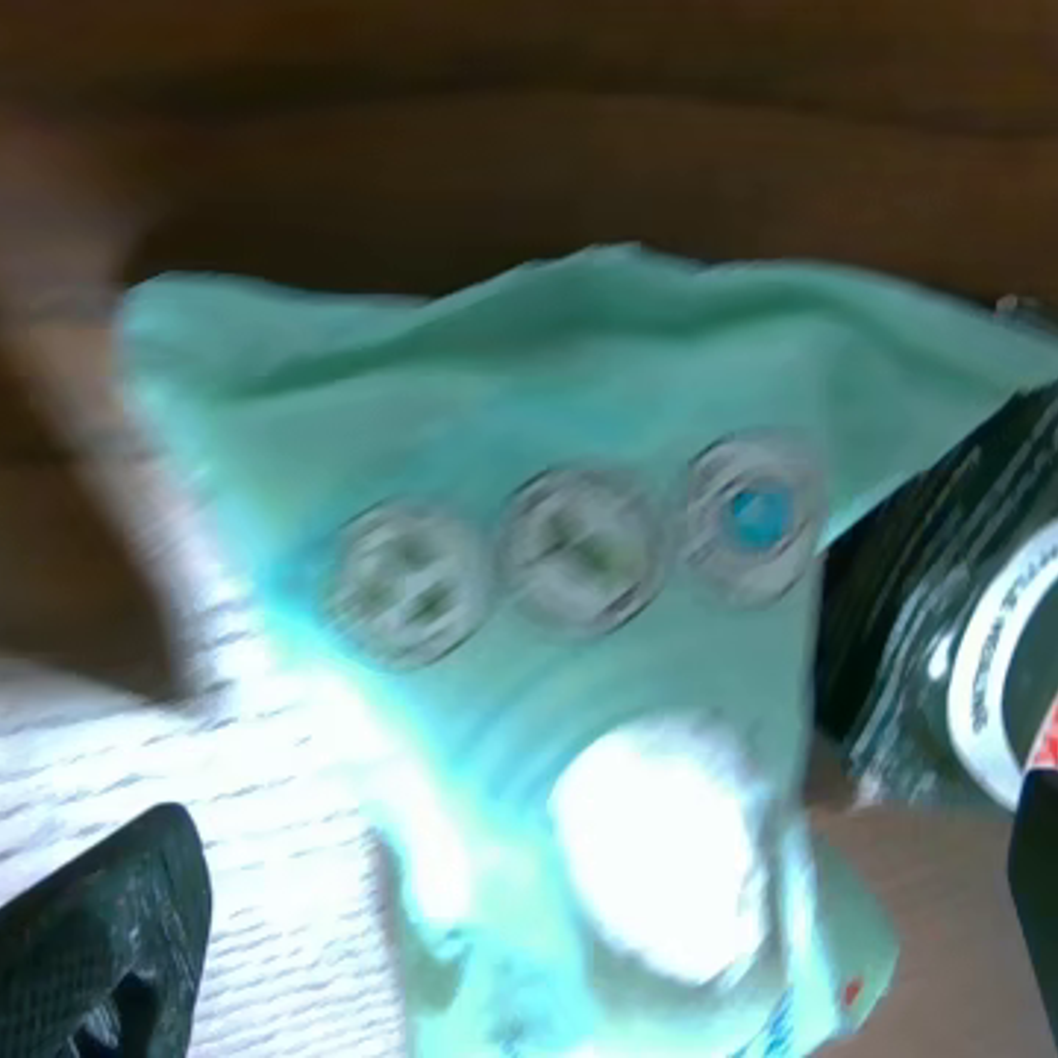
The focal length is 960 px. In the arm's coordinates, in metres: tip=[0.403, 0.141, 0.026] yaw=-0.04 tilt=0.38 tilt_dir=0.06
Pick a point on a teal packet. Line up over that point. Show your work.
Teal packet: at (530, 471)
Going straight down, the gripper lands at: (582, 874)
Error right in the image ≈ -0.004 m
Error up in the image ≈ 0.041 m
Image right, in the arm's axes = (cos(yaw), sin(yaw)) = (cos(-0.04), sin(-0.04)) = (0.999, -0.040)
Image up, in the arm's axes = (-sin(yaw), cos(yaw)) = (0.040, 0.999)
Move = error right · image right + error up · image up = -0.004 · (0.999, -0.040) + 0.041 · (0.040, 0.999) = (-0.002, 0.041) m
Goal = tip + move = (0.403, 0.141) + (-0.002, 0.041) = (0.401, 0.182) m
Distance to move = √((-0.002)² + 0.041²) = 0.041 m
Lined up to begin with (within 0.02 m)? 0.041 ≥ 0.02, so no
